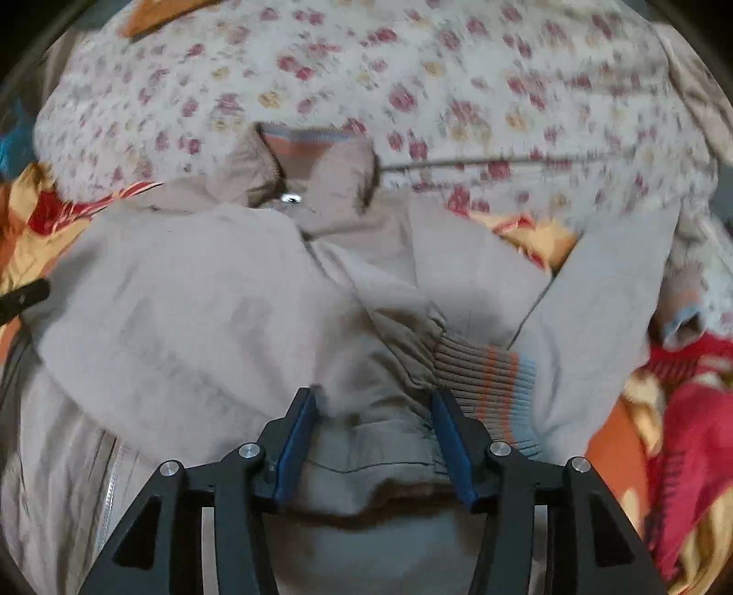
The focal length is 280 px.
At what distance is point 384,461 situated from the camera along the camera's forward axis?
0.293 ft

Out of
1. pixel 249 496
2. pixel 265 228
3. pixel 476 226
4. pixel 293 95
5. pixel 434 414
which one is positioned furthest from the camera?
pixel 293 95

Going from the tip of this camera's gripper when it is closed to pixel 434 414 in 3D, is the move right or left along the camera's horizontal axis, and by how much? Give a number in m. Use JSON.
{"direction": "right", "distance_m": 0.025}

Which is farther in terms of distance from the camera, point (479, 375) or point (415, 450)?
point (479, 375)

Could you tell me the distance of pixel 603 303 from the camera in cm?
12.9

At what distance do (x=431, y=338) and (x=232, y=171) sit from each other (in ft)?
0.793

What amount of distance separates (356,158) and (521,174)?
0.559ft

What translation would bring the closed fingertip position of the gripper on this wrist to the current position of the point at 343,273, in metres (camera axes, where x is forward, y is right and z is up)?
(0.011, -0.014, 0.062)

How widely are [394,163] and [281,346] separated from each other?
0.215 metres

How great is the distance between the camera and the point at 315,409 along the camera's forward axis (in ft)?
0.348

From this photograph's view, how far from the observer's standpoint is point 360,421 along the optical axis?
0.338 feet

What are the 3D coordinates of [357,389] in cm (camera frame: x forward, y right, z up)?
(10.7, -0.4, -2.5)

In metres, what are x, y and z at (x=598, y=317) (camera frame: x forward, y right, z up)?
(0.124, 0.133, 0.004)

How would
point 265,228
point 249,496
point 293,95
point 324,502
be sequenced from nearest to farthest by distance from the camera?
point 249,496 → point 324,502 → point 265,228 → point 293,95

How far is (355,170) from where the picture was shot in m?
0.200

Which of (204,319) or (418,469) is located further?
(204,319)

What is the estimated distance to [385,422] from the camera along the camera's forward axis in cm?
10.2

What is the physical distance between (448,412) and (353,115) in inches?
10.66

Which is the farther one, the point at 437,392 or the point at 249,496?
the point at 437,392

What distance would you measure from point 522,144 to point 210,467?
0.337 meters

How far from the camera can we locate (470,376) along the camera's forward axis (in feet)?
0.381

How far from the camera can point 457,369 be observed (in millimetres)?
117

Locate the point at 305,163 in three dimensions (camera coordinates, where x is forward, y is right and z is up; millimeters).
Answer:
(233, -60, 153)

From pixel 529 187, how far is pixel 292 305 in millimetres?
267

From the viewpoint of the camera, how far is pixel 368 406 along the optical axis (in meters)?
0.105

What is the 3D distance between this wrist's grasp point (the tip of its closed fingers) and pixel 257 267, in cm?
8.9

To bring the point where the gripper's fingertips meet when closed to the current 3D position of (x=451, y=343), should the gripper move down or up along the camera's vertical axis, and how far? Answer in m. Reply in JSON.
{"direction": "up", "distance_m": 0.028}
